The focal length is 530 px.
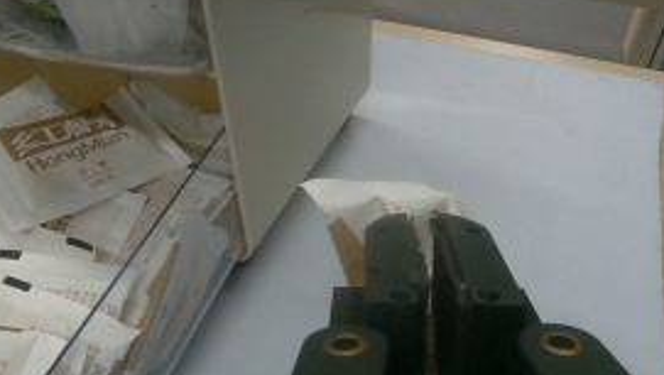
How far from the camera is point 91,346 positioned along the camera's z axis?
0.537ft

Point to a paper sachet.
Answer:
(376,212)

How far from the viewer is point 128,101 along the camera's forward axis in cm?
23.4

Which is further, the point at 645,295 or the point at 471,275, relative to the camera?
the point at 645,295

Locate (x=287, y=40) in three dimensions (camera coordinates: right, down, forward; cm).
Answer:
(-1.6, -5.6, 21.1)

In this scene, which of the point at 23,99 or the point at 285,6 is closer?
the point at 285,6

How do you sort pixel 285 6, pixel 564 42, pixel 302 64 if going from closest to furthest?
pixel 285 6 → pixel 302 64 → pixel 564 42

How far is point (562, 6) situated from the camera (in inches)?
70.57

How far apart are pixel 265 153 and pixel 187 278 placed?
2.30 inches

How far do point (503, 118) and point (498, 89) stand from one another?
0.038 m

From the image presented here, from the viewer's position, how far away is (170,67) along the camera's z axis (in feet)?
0.561

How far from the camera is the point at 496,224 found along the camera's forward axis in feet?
0.871

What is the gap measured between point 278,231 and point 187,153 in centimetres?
6.1

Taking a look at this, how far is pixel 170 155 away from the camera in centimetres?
22.4

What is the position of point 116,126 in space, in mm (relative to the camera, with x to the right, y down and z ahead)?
(-87, -24, 224)

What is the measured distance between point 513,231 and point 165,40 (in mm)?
183

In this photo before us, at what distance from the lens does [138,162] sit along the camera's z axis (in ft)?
0.710

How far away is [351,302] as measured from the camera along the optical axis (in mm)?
88
